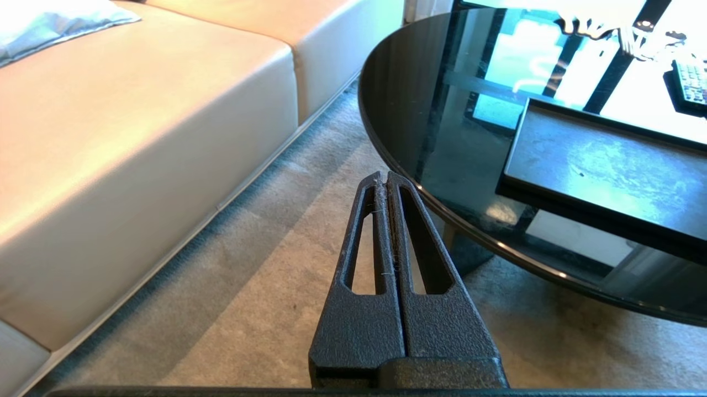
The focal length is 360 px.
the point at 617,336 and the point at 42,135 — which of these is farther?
the point at 617,336

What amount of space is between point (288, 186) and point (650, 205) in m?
0.904

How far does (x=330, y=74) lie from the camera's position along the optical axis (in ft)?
3.750

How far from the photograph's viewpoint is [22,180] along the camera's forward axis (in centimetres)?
54.2

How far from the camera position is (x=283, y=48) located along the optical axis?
2.957 ft

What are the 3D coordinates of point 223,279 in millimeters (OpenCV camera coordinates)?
(-326, 183, 904)

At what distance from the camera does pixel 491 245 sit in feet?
1.510

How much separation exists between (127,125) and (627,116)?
91.6 cm

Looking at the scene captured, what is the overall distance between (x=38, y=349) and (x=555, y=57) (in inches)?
46.28

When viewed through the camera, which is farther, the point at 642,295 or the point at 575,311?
the point at 575,311

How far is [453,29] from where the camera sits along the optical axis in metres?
0.905

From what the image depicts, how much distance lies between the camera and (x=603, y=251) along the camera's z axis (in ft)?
1.499

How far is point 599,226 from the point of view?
483 millimetres

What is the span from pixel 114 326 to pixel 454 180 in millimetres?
806

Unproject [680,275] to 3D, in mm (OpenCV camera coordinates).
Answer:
(399, 83, 436)

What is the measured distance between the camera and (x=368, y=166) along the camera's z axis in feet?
3.906

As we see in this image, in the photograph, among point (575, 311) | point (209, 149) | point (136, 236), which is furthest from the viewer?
point (575, 311)

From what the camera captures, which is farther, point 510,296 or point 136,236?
point 510,296

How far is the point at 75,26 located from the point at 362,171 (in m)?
0.816

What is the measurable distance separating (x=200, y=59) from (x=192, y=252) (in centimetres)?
48.5

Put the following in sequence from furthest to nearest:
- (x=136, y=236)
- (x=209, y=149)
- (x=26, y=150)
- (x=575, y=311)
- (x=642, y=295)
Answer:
(x=575, y=311)
(x=209, y=149)
(x=136, y=236)
(x=26, y=150)
(x=642, y=295)

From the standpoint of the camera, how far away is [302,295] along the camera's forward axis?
88.3 centimetres

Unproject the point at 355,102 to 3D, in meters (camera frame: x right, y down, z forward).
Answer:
(0.008, -0.416, 1.431)
